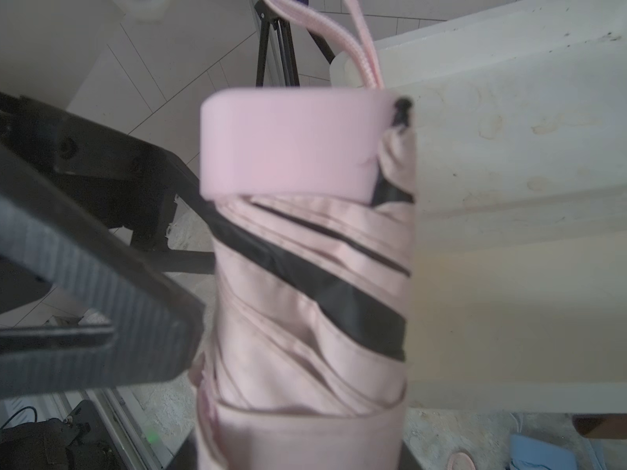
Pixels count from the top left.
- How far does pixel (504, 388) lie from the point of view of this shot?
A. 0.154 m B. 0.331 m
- A.
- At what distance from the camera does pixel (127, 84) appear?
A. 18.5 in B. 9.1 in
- A.
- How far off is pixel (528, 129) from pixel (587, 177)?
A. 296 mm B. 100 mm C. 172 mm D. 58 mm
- D.
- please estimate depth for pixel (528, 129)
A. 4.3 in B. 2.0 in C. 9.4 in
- C.
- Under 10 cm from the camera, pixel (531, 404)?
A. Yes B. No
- B.
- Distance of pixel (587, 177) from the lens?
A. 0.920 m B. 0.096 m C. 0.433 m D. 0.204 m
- D.
